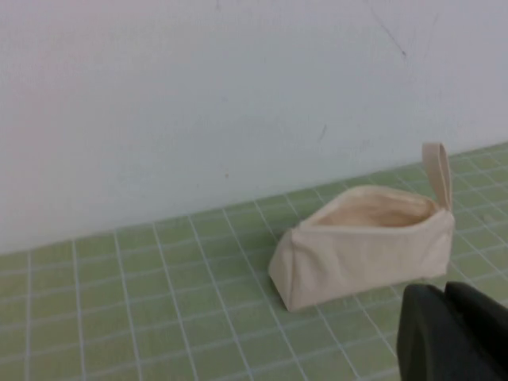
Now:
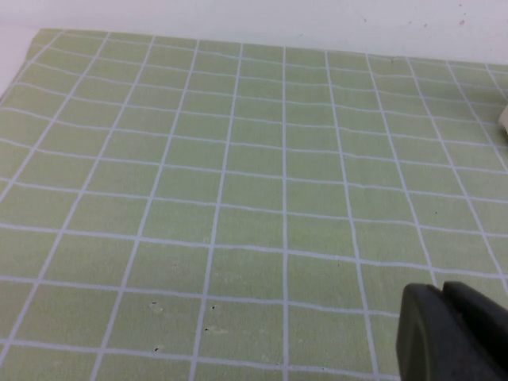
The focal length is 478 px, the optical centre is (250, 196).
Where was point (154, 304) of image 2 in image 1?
out of view
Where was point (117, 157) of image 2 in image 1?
out of view
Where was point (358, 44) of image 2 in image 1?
[144, 214]
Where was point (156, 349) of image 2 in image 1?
out of view
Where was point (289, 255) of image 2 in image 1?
out of view
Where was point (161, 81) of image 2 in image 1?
out of view
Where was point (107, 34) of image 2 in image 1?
out of view
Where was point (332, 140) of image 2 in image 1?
[131, 348]
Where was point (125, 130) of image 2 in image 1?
out of view
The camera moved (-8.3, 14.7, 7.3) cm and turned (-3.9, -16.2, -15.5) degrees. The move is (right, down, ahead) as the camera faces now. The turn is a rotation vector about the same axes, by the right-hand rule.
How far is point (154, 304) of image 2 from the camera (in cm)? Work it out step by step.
Match in image 1: out of view, so can't triangulate
Estimated depth ≈ 27.3 cm
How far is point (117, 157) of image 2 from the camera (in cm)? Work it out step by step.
Match in image 1: out of view, so can't triangulate
Estimated depth ≈ 37.1 cm
